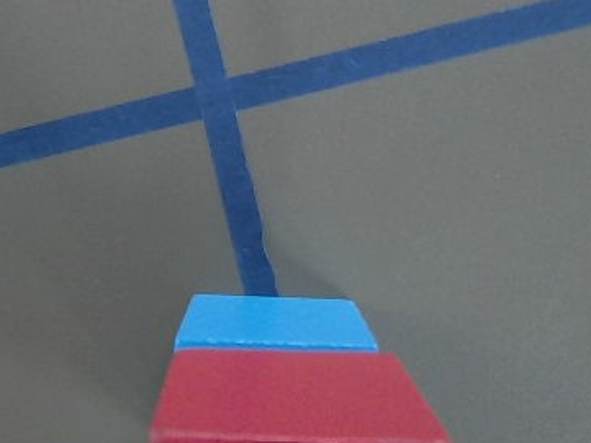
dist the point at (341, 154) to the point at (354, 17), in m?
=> 0.040 metres
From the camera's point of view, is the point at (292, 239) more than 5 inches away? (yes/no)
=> yes
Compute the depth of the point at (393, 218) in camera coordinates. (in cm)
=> 22.9 centimetres
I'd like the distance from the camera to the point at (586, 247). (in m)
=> 0.232 metres
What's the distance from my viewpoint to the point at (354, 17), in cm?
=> 22.1 centimetres
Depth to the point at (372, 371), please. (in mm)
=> 161 millimetres
